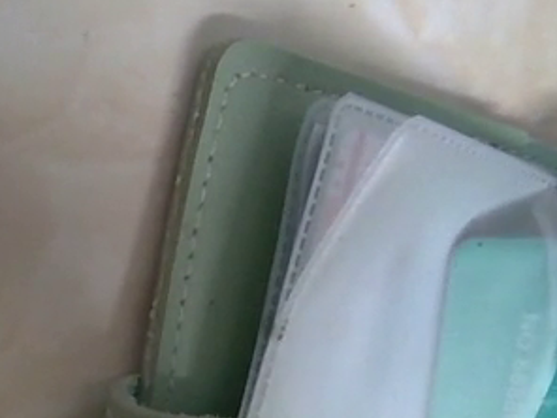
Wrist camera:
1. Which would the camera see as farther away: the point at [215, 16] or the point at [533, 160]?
point at [533, 160]
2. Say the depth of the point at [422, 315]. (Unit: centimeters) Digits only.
10.5
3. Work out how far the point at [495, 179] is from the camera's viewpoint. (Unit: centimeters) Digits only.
10.7
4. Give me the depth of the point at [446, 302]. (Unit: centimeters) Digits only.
10.7
